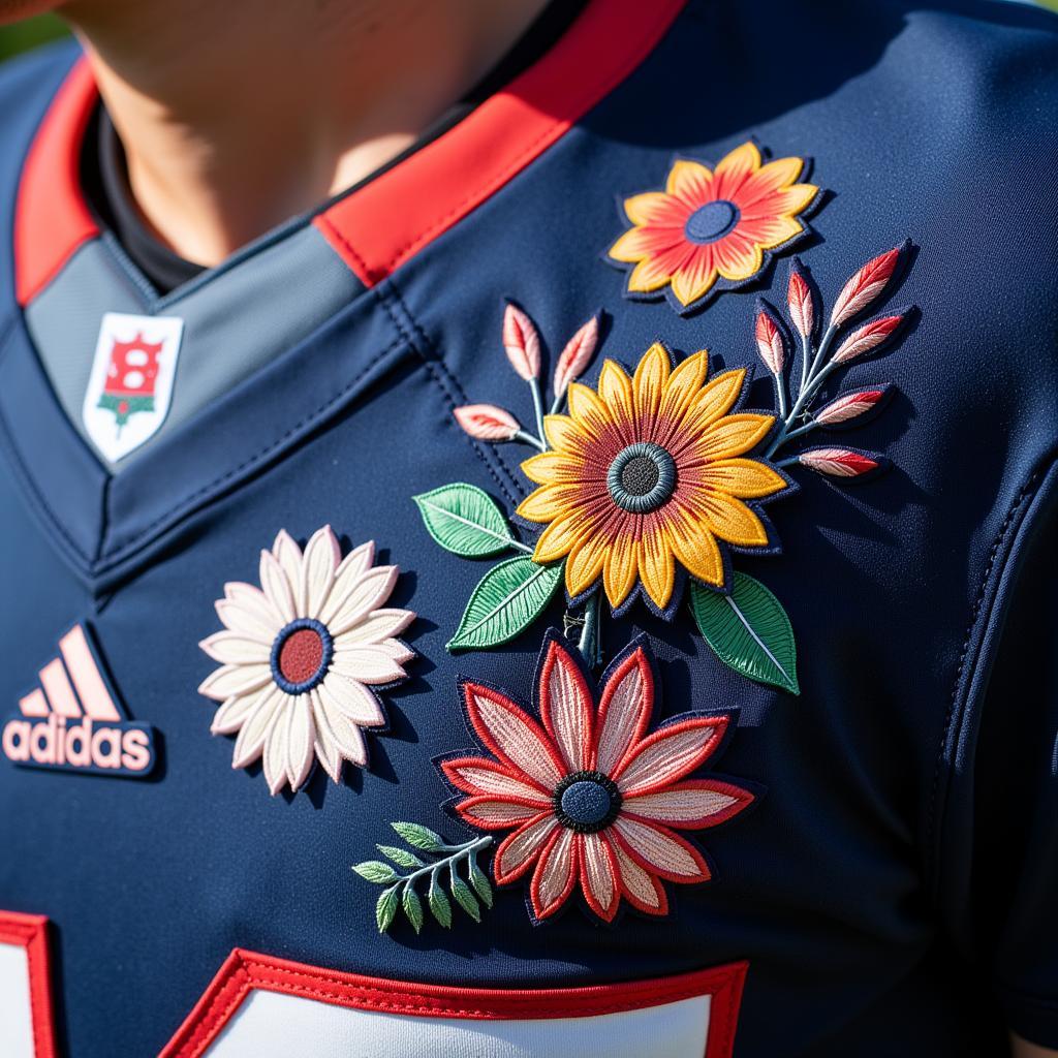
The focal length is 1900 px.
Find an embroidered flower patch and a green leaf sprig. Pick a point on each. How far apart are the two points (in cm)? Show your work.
Embroidered flower patch: pixel (664, 474), depth ≈ 62.9 cm
Green leaf sprig: pixel (431, 869), depth ≈ 63.5 cm
Offset in the image plane ≈ 15.3 cm
Depth offset = 63.5 − 62.9 = 0.6 cm
Distance = √(offset in the image plane² + depth offset²) = √(15.3² + 0.6²) = 15.3 cm
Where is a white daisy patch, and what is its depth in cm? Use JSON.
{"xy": [305, 659], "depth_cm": 65.5}
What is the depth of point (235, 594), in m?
0.68
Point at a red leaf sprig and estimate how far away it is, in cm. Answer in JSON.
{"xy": [831, 356], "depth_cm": 63.4}
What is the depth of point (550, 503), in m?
0.64
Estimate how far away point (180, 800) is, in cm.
67.6
